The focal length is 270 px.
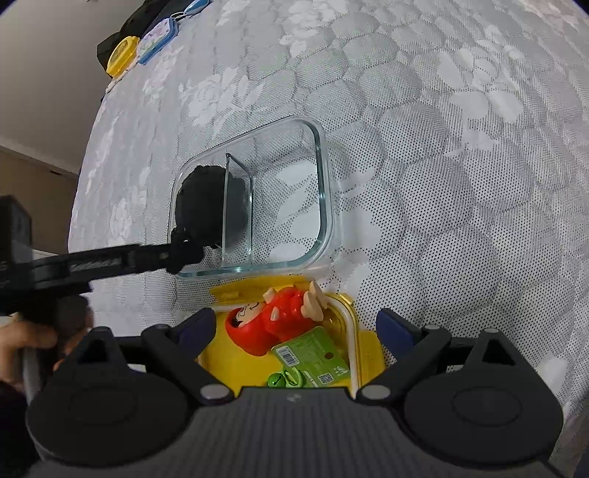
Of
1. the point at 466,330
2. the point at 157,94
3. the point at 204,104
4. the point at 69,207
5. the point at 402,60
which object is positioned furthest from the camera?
the point at 69,207

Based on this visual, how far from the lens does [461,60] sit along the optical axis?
21.4 centimetres

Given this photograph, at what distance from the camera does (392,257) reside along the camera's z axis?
0.226 meters

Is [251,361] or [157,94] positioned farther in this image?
[157,94]

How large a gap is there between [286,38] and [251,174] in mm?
248

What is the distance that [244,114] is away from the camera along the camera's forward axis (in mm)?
337

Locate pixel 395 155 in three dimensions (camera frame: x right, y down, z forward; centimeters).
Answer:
(9.7, -9.0, 24.0)

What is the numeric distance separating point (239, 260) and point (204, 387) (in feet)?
0.792

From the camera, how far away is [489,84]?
0.648 ft

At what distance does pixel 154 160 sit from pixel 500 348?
0.500 m

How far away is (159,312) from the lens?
341mm

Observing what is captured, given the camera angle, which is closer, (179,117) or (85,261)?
(85,261)

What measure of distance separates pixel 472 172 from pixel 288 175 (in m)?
0.189

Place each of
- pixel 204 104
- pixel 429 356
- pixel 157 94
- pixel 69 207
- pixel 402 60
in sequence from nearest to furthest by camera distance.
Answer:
pixel 429 356 < pixel 402 60 < pixel 204 104 < pixel 157 94 < pixel 69 207

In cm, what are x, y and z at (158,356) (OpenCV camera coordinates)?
(-3.9, 3.1, 6.8)

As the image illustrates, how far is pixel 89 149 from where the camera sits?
2.016ft

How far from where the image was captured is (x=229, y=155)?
0.275 meters

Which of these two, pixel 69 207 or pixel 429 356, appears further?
pixel 69 207

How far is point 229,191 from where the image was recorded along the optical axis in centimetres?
27.2

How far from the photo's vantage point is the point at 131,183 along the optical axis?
435 mm

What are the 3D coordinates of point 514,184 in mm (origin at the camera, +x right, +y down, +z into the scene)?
(197, -59, 182)

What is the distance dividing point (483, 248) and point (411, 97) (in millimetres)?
171

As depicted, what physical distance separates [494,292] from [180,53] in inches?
28.64
